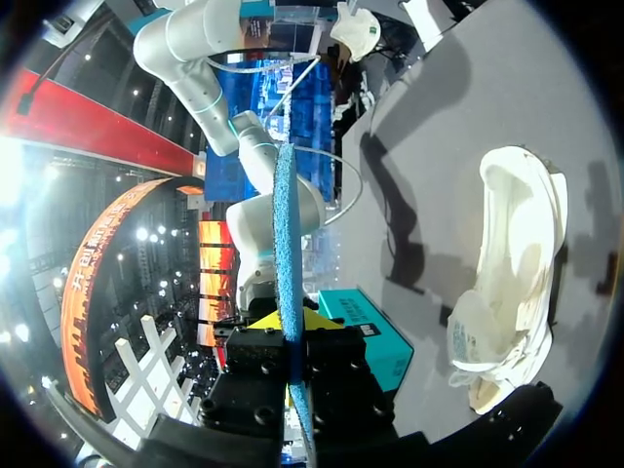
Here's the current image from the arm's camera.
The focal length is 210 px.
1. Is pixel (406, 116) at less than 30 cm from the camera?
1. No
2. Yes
1
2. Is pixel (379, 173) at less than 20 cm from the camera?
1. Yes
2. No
2
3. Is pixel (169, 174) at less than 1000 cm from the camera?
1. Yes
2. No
1
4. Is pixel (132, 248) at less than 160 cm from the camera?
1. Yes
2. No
2
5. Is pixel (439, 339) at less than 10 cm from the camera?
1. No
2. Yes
1
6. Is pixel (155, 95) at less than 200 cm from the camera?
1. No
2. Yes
1
